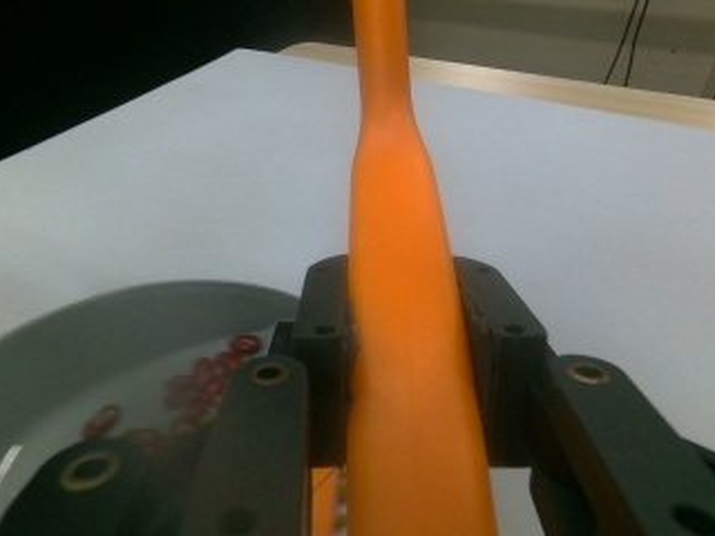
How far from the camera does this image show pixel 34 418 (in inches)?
7.65

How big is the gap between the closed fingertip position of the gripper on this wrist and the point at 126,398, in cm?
15.0

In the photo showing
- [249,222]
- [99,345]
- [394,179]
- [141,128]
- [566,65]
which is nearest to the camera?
[394,179]

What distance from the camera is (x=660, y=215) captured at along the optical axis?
265 millimetres

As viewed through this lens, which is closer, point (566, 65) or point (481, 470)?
point (481, 470)

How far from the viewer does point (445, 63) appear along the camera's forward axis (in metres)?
0.503

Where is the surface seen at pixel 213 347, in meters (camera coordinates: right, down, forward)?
(-0.066, 0.037, 0.224)

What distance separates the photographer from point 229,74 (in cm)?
48.9

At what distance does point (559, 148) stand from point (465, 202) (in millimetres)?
88

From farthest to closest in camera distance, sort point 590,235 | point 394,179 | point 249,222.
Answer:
point 249,222 > point 590,235 > point 394,179

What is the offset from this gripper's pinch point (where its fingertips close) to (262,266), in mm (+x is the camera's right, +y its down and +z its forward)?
(-60, -7, 151)

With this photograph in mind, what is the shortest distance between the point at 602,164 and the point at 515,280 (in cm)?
12.5

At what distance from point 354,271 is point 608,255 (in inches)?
7.52

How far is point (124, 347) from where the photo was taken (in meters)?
0.215

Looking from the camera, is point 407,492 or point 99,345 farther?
point 99,345

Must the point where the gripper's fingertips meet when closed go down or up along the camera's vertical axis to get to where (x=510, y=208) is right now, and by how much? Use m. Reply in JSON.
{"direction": "up", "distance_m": 0.041}

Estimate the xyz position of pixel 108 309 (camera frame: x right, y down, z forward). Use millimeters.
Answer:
(-112, 19, 216)

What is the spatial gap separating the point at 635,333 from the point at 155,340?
212mm

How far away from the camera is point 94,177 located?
1.161 ft

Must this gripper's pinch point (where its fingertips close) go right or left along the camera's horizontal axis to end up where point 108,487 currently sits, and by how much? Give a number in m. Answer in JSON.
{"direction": "left", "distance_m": 0.036}

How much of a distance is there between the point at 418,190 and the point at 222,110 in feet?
1.146

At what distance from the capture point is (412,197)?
0.122 m

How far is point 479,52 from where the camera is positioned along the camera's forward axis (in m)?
1.428

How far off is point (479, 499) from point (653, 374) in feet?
0.520

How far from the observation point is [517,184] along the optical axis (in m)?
0.299

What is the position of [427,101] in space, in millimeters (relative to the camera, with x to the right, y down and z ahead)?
(58, -137, 398)
